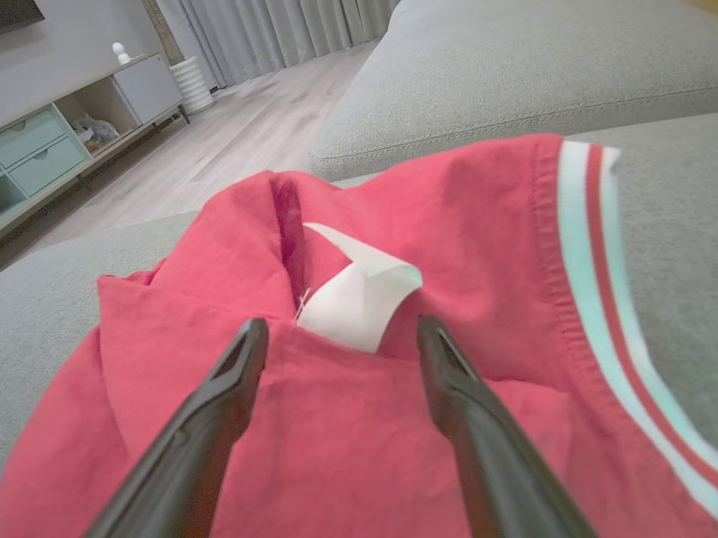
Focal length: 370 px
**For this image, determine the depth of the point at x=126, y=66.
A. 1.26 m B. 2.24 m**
B. 2.24 m

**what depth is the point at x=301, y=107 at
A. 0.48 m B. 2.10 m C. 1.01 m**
B. 2.10 m

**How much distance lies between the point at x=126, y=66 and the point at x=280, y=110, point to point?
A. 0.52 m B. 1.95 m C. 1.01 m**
C. 1.01 m

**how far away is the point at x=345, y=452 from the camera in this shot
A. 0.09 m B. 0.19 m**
A. 0.09 m

